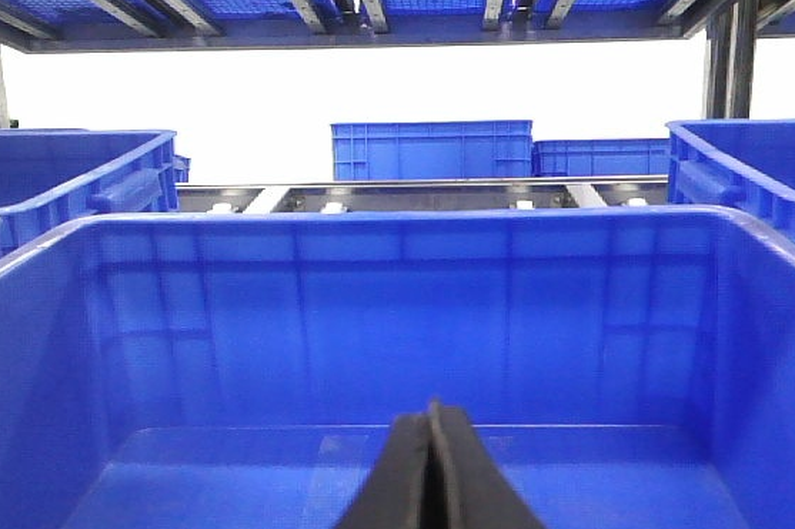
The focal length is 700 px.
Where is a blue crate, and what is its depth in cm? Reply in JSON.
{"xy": [426, 149], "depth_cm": 152.0}
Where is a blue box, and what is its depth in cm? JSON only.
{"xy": [39, 180], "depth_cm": 79.8}
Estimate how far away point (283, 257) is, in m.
0.46
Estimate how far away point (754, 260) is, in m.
0.40
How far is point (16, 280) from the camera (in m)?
0.38
